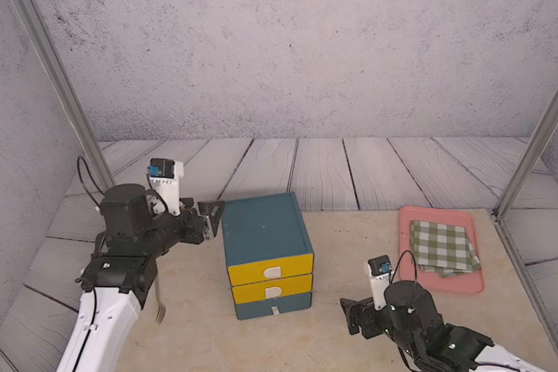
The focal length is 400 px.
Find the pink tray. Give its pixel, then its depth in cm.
(438, 244), 113.9 cm
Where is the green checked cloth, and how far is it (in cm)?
(440, 248), 112.7 cm
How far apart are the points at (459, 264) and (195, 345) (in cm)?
72.1
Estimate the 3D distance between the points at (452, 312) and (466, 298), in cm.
6.0
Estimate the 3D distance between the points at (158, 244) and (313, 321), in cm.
49.5
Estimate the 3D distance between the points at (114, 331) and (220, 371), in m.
0.473
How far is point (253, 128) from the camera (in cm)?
106.3
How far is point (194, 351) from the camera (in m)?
0.942
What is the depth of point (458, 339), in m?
0.586
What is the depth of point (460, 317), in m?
0.997
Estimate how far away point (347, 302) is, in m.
0.725
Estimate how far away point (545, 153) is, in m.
1.063
